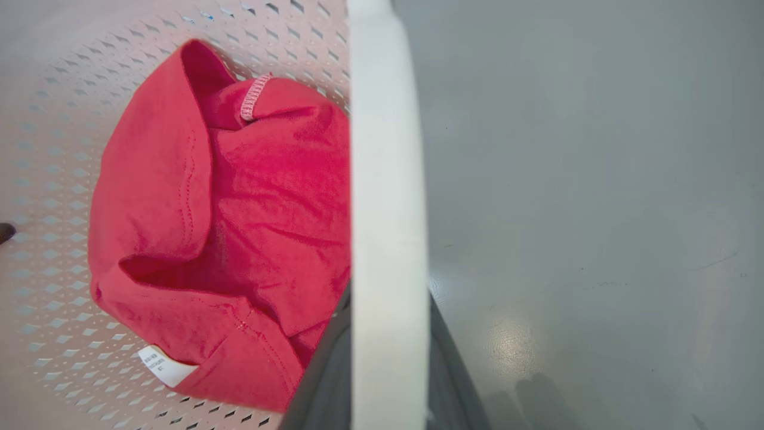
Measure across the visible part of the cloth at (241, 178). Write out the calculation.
Physical span ≈ 15.6 cm
Edge pixels: (167, 354), (284, 79)
Span in pixels = √((284 − 167)² + (354 − 79)²) = 299 px
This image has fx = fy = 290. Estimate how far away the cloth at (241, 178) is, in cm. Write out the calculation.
Distance from the camera = focal length × physical span / span in pixels = 290 × 15.6 / 299 = 15.1 cm
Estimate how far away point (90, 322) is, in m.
0.201
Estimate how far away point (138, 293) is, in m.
0.123
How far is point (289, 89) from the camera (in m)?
0.133
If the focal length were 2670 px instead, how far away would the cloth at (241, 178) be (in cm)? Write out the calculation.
Distance from the camera = focal length × physical span / span in pixels = 2670 × 15.6 / 299 = 139.3 cm
